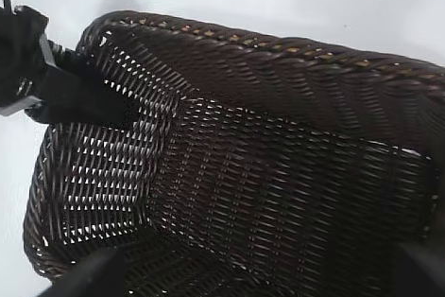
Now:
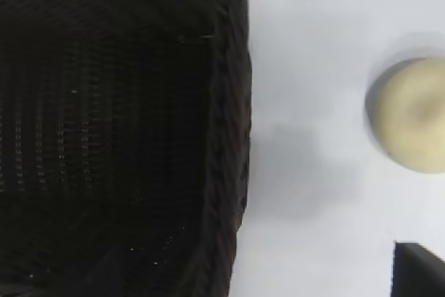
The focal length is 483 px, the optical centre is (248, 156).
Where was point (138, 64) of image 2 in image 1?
[328, 157]
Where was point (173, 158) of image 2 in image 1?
[338, 257]
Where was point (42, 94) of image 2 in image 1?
[230, 155]
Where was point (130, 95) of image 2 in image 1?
[312, 183]
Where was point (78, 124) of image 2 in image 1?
[255, 193]
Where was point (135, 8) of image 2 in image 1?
[354, 115]
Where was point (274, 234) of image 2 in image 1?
out of view
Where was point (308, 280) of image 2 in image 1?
out of view
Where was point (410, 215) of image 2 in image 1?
out of view
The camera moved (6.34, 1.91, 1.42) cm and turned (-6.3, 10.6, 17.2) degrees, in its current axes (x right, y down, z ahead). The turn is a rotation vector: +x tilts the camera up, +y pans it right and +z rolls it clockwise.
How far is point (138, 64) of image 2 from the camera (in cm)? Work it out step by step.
In image 1: (328, 157)
Lens distortion: small
With the camera's turn undone = (328, 157) rotated by (6.3, -10.6, -17.2) degrees = (228, 94)
Parallax in x = 228 - 138 = 90 px
Pixels from centre = 228 - 248 = -20 px
Depth = (focal length * move right - pixels from centre * move ahead) / parallax = (483 * 6.34 - (-20) * 1.42) / 90 = (3062.22 - (-28.4)) / 90 = 3090.62 / 90 = 34.3 cm
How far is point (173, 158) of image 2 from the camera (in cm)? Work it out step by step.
In image 1: (338, 257)
Lens distortion: small
With the camera's turn undone = (338, 257) rotated by (6.3, -10.6, -17.2) degrees = (265, 185)
Parallax in x = 265 - 173 = 92 px
Pixels from centre = 265 - 248 = 17 px
Depth = (focal length * move right - pixels from centre * move ahead) / parallax = (483 * 6.34 - 17 * 1.42) / 92 = (3062.22 - 24.14) / 92 = 3038.08 / 92 = 33.0 cm
